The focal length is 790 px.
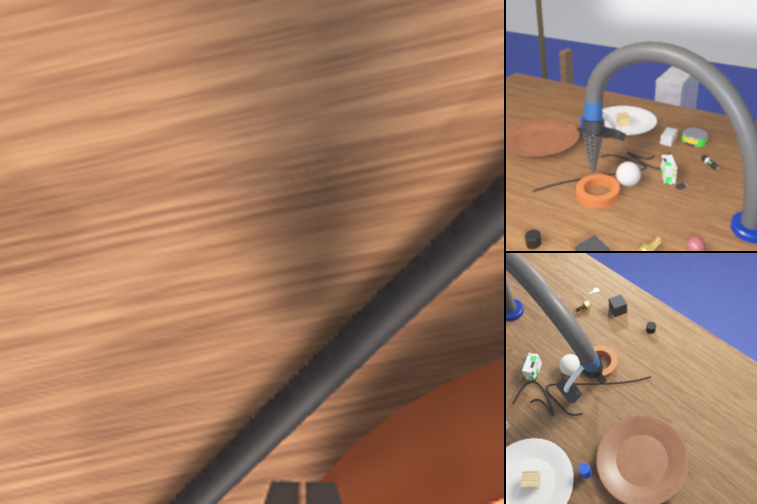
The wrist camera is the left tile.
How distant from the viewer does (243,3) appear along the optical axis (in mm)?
89

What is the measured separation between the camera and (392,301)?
0.356 ft

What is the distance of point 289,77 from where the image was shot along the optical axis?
0.09 m

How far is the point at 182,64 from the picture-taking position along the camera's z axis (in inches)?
3.67

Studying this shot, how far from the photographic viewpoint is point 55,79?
0.09 metres

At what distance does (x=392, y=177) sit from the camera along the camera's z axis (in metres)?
0.10
